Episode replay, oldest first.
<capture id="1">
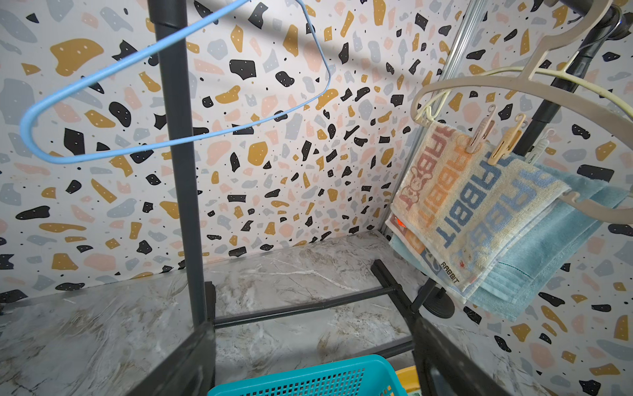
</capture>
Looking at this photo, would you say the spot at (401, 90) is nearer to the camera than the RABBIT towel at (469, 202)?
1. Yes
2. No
2. No
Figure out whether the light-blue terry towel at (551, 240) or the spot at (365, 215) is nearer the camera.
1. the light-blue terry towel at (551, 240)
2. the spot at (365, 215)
1. the light-blue terry towel at (551, 240)
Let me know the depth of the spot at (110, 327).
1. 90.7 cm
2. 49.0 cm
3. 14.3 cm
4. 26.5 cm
2. 49.0 cm
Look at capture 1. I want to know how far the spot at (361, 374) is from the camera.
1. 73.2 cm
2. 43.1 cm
2. 43.1 cm
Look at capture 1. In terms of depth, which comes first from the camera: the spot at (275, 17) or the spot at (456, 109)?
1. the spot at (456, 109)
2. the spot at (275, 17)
2. the spot at (275, 17)
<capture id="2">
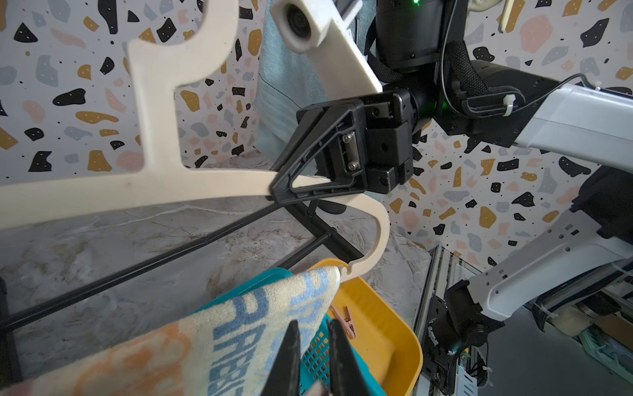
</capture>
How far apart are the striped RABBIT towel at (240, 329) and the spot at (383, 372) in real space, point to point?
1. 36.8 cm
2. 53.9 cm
1. 36.8 cm
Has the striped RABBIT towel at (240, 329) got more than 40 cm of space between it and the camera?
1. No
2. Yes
1. No
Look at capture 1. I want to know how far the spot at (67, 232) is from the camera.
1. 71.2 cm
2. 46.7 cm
2. 46.7 cm
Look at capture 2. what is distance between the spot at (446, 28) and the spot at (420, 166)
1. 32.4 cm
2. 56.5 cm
2. 56.5 cm
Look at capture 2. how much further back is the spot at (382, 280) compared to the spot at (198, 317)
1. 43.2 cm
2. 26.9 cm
1. 43.2 cm
